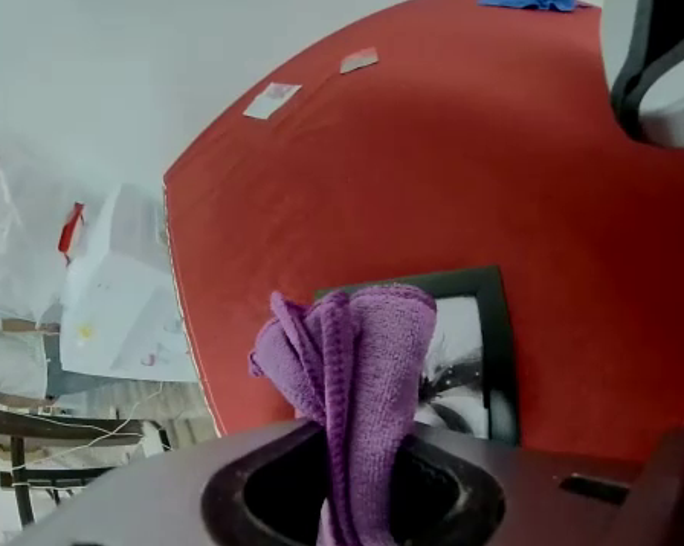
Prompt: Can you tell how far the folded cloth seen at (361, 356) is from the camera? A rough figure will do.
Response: About 8cm from the camera.

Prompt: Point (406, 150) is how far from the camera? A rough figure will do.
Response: I'd say 19cm.

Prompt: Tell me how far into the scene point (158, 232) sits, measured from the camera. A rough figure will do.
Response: I'd estimate 37cm.

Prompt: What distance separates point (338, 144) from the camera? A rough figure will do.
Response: Around 23cm.

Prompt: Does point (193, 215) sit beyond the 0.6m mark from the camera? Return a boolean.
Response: false

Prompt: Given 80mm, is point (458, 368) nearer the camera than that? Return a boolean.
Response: false

